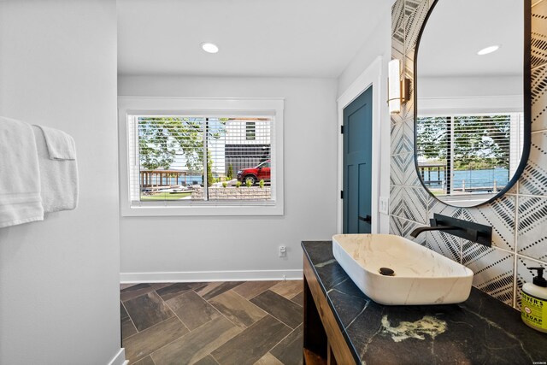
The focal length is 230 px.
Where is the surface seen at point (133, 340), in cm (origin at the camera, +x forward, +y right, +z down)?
(173, -106, 120)

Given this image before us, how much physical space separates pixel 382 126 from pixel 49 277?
2074 mm

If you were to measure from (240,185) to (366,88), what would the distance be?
1633 mm

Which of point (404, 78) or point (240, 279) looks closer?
point (404, 78)

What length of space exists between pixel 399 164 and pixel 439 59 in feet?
1.96

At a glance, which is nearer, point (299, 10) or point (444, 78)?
point (444, 78)

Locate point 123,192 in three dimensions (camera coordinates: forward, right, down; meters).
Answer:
(2.60, -1.71, 0.12)

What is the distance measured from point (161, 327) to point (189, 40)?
241cm

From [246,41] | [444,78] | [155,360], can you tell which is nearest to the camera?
[444,78]

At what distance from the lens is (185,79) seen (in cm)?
259

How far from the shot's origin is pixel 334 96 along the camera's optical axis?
2.65m

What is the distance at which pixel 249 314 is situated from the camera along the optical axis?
6.73ft

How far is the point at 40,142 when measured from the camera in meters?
0.88

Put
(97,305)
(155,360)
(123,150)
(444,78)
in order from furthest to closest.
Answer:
(123,150) → (155,360) → (97,305) → (444,78)

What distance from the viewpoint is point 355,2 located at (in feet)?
4.99

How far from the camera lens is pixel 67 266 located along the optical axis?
1115 millimetres

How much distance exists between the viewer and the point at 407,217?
4.54 feet

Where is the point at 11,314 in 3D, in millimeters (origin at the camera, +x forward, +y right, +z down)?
(888, -1020, 512)

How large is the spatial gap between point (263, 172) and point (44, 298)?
2.03 m

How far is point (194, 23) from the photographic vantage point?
1.73 metres

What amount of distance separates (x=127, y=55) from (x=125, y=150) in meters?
0.98

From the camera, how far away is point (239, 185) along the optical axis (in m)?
2.71

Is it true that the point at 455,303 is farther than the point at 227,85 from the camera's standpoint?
No
